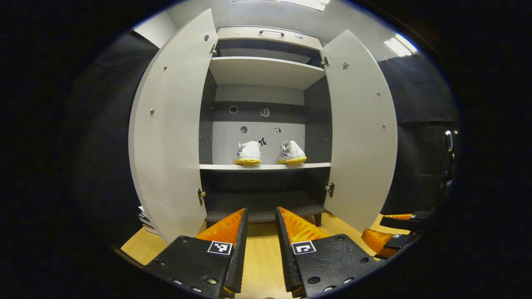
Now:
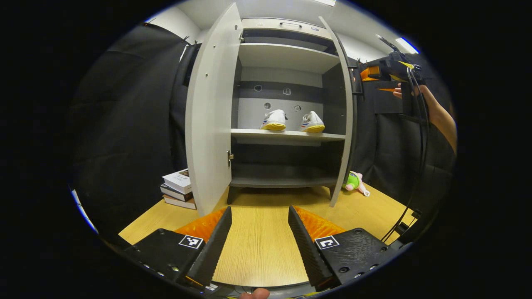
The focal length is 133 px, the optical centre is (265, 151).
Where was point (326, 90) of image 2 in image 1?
[308, 108]
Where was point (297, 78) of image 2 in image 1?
[276, 96]
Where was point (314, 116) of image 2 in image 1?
[293, 146]
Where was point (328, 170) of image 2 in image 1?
[314, 199]
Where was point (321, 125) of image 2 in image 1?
[301, 157]
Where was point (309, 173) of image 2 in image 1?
[292, 203]
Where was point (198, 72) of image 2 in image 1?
[138, 111]
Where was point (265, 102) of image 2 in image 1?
[241, 125]
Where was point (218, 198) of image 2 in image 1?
hidden
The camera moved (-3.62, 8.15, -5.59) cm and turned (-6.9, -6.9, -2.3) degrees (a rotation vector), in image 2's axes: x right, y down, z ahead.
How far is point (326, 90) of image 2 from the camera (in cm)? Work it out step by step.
In image 1: (308, 108)
Lens distortion: too large to triangulate
Depth: about 61.2 cm
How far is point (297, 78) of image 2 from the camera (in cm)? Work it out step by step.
In image 1: (276, 96)
Lens distortion: too large to triangulate
Depth: about 65.1 cm
